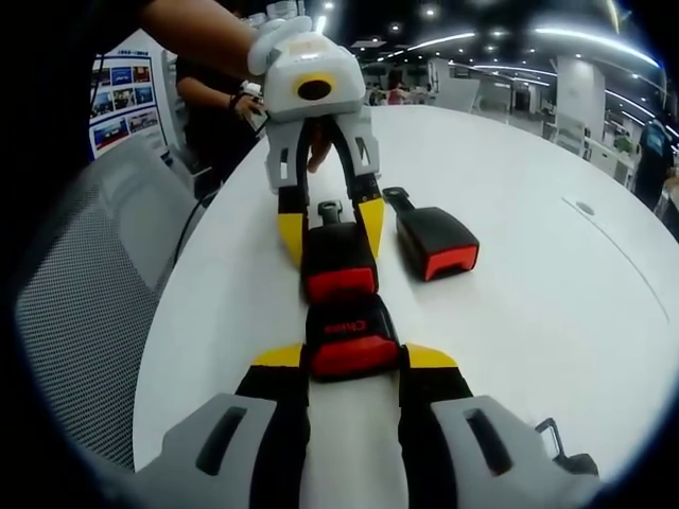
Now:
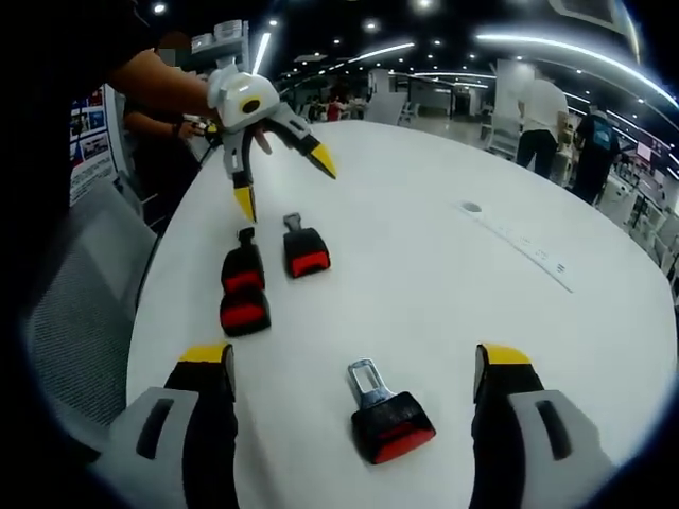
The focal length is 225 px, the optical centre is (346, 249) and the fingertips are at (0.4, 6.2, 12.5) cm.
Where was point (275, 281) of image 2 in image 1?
[390, 283]
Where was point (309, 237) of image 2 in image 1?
[444, 220]
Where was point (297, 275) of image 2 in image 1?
[429, 277]
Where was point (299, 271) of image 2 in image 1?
[432, 272]
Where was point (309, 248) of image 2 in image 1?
[452, 239]
